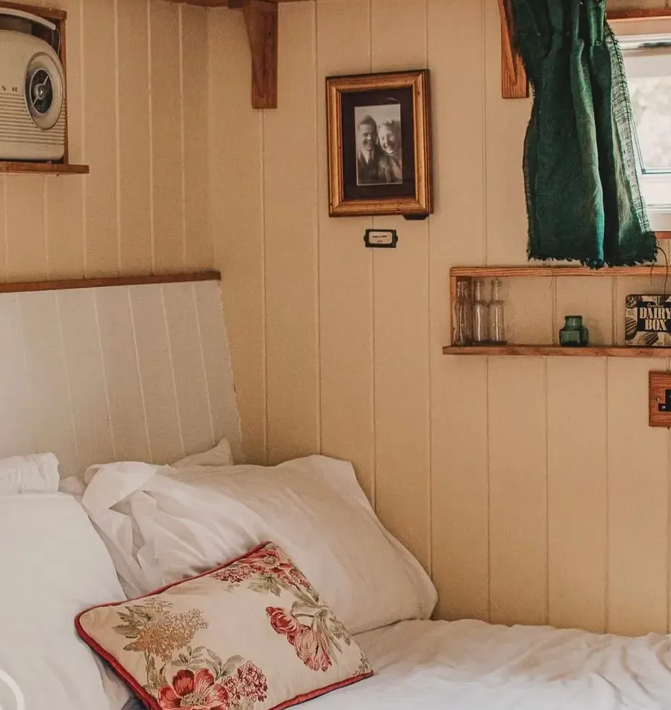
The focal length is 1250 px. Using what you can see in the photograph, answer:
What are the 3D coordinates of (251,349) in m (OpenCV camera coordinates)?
(-0.22, -0.01, 3.22)

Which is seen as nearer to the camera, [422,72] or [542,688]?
[542,688]

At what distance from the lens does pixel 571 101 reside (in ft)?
8.90

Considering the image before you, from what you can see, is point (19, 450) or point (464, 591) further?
point (464, 591)

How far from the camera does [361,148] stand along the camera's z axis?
3023mm

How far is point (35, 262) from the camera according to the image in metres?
2.67

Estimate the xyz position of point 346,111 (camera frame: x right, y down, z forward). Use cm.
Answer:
(3, -60, 303)

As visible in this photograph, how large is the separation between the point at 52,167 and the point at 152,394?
619 millimetres

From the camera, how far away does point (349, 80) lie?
9.85 ft

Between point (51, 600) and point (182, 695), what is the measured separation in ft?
0.90

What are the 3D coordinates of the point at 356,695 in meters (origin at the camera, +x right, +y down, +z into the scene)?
(0.04, 0.63, 2.33)

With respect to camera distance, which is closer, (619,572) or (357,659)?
(357,659)

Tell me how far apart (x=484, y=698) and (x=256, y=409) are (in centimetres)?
113

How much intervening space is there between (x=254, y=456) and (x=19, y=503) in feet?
3.62

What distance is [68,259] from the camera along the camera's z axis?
2.76 m

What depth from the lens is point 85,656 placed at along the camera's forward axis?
6.93 feet

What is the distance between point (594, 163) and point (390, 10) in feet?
2.24

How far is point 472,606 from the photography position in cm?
303

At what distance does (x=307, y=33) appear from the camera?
10.1ft

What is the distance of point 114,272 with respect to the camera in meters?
2.90

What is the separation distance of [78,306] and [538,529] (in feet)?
3.89
